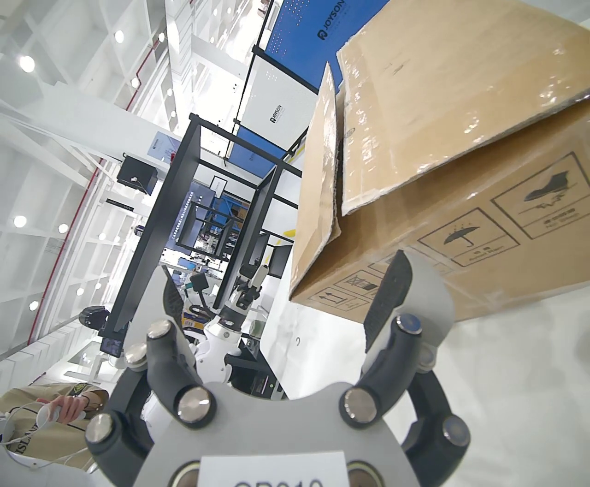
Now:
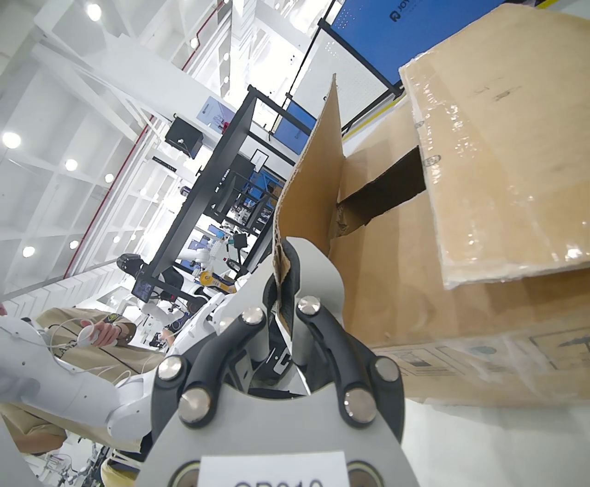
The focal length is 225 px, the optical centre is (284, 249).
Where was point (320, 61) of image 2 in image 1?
[260, 86]
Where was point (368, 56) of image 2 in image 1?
[307, 73]
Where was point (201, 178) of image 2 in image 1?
[154, 212]
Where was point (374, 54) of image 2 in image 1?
[313, 71]
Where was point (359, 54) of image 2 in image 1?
[299, 73]
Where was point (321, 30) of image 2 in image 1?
[256, 56]
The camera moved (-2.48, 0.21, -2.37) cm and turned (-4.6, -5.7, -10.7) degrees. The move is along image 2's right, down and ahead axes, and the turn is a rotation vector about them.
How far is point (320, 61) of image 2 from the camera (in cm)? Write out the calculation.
In image 1: (260, 86)
Lens distortion: too large to triangulate
Estimated depth ≈ 260.4 cm
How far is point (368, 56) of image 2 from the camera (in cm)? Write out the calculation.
In image 1: (307, 73)
Lens distortion: too large to triangulate
Estimated depth ≈ 221.4 cm
